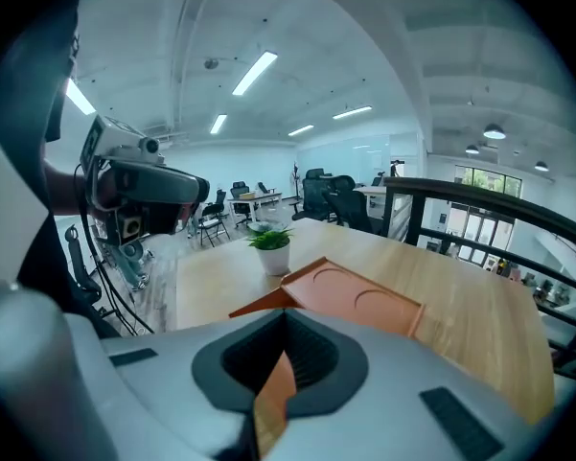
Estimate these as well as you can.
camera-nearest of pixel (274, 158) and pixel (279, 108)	pixel (279, 108)
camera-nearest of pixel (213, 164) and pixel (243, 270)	pixel (243, 270)
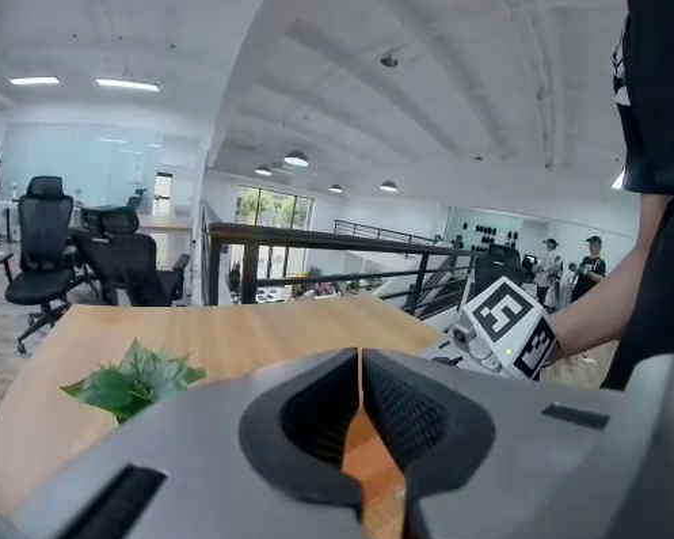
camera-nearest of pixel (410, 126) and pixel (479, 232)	pixel (410, 126)
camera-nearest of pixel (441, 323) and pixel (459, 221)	pixel (441, 323)
